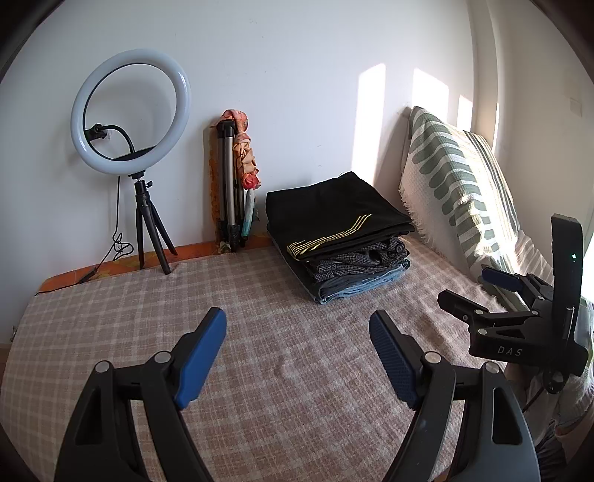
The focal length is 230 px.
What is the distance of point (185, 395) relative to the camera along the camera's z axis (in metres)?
0.060

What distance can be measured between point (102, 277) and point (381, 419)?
2.076ft

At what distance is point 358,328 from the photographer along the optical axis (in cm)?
35.2

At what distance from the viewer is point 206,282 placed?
1.409 ft

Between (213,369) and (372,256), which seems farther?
(372,256)

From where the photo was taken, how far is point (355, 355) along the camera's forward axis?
307 mm

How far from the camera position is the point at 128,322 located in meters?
0.313

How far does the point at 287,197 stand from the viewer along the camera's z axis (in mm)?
496

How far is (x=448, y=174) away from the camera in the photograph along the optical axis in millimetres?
531

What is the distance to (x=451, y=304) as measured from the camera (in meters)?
0.160

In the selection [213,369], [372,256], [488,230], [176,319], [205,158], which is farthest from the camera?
[488,230]

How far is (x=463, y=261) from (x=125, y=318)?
0.810 meters

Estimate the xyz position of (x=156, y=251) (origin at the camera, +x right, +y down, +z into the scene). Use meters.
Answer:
(-0.300, 0.001, 0.420)

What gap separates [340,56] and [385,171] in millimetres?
398

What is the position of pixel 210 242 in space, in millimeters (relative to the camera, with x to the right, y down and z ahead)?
(-229, -22, 570)

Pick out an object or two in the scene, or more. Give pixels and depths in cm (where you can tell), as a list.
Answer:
- cloth (246, 157): 44.1 cm
- green-and-white patterned cushion (457, 178): 51.2 cm
- ring light (130, 56)
- plaid bed cover (149, 315): 33.6 cm

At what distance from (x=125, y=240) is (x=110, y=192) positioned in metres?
0.136

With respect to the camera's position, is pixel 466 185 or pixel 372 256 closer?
pixel 372 256
